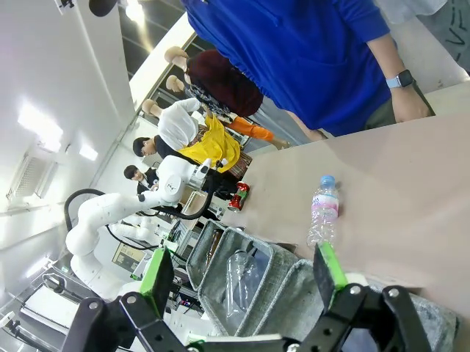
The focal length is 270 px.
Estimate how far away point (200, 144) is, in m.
2.526
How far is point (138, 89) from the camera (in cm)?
532.5
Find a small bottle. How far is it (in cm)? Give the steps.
Pixel: (323, 209)
Edges: (311, 209), (338, 212)
Apparent span = √((338 − 311)² + (212 − 209)²) = 27 px
True span ≈ 5.3 cm
Distance from the camera = focal length × true span / apparent span = 270 × 5.3 / 27 = 53.0 cm
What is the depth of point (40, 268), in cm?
369.5
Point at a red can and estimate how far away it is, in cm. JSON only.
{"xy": [239, 196], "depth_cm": 105.1}
